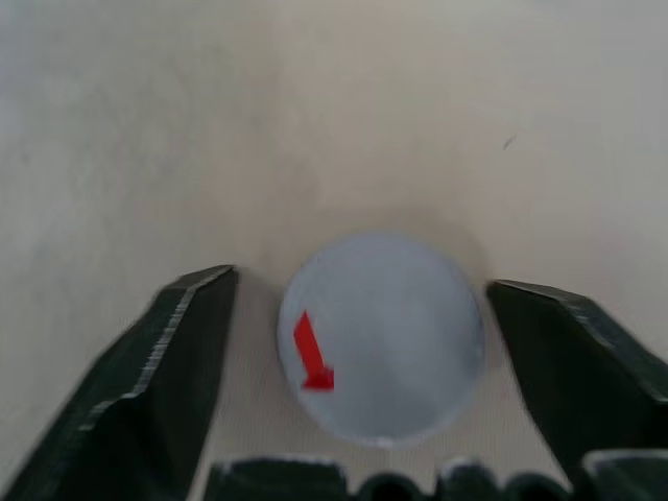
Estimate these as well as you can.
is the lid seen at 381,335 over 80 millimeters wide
no
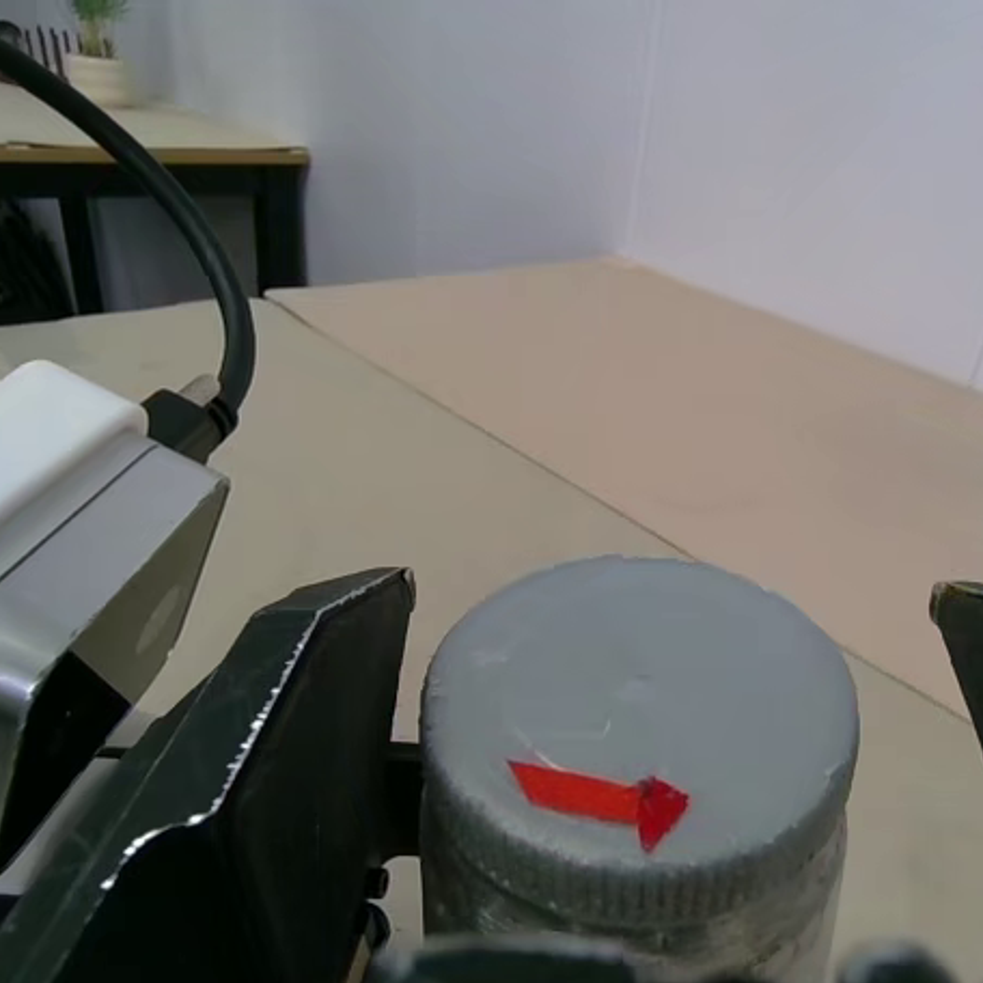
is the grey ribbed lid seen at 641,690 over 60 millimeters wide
no
